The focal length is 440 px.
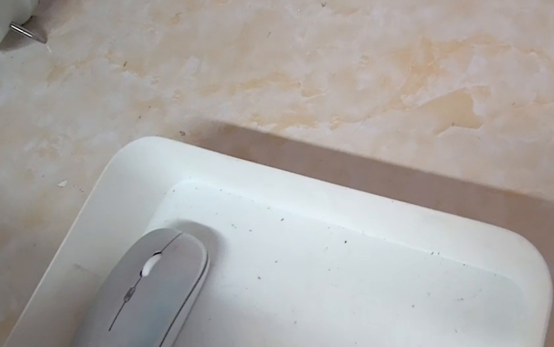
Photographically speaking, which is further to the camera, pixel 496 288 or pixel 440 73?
pixel 440 73

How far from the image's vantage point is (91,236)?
1.027ft

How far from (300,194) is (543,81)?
0.544 feet

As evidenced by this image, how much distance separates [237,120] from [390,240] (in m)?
0.152

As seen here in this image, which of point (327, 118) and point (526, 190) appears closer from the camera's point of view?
point (526, 190)

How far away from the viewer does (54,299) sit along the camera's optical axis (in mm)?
303

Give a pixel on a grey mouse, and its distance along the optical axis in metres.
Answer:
[135, 328], 0.274 metres

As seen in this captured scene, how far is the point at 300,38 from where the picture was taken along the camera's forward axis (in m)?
0.358

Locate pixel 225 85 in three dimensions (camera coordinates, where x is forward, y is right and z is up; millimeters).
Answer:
(370, -34, 62)

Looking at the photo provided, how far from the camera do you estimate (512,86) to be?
0.257m

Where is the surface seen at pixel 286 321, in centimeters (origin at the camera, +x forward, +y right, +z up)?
(25.9, 0.7, -7.9)

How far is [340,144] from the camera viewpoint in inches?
11.74

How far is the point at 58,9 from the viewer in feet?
1.680

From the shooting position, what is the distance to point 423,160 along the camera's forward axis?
0.869ft

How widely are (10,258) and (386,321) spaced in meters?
0.288

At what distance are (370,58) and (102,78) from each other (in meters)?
0.236

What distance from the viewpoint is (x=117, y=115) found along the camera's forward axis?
408mm

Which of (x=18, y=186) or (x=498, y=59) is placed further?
(x=18, y=186)
